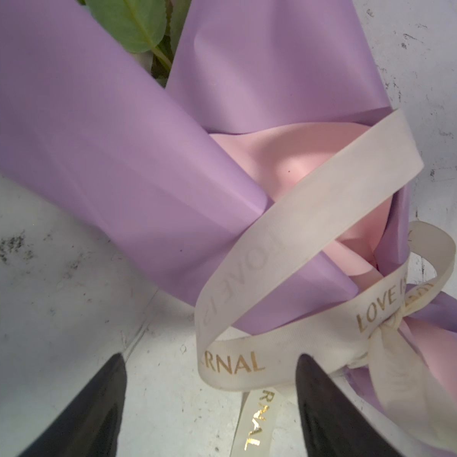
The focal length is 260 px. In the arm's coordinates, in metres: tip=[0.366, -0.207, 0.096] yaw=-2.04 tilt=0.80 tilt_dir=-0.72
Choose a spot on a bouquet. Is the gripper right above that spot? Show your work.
Bouquet: at (242, 175)
Spot straight below the gripper: (181, 348)
Offset right in the image ≈ 0.011 m
Offset up in the image ≈ 0.072 m
Image right, in the arm's axes = (cos(yaw), sin(yaw)) = (cos(-2.04), sin(-2.04)) = (-0.452, -0.892)
Image up, in the arm's axes = (-sin(yaw), cos(yaw)) = (0.892, -0.452)
Move = offset right × image right + offset up × image up = 0.011 × (-0.452, -0.892) + 0.072 × (0.892, -0.452) = (0.059, -0.042) m
Goal = tip + move = (0.366, -0.207) + (0.059, -0.042) = (0.425, -0.249) m
Distance to move = √(0.059² + (-0.042)²) = 0.072 m
Lined up (within 0.02 m)? 0.072 ≥ 0.02, so no
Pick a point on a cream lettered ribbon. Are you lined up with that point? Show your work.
Cream lettered ribbon: at (343, 335)
Spot straight below the gripper: (181, 348)
Offset right in the image ≈ 0.072 m
Offset up in the image ≈ 0.010 m
Image right, in the arm's axes = (cos(yaw), sin(yaw)) = (cos(-2.04), sin(-2.04)) = (-0.452, -0.892)
Image up, in the arm's axes = (-sin(yaw), cos(yaw)) = (0.892, -0.452)
Move = offset right × image right + offset up × image up = 0.072 × (-0.452, -0.892) + 0.010 × (0.892, -0.452) = (-0.024, -0.069) m
Goal = tip + move = (0.366, -0.207) + (-0.024, -0.069) = (0.342, -0.276) m
Distance to move = √((-0.024)² + (-0.069)²) = 0.073 m
Lined up (within 0.02 m)? 0.073 ≥ 0.02, so no
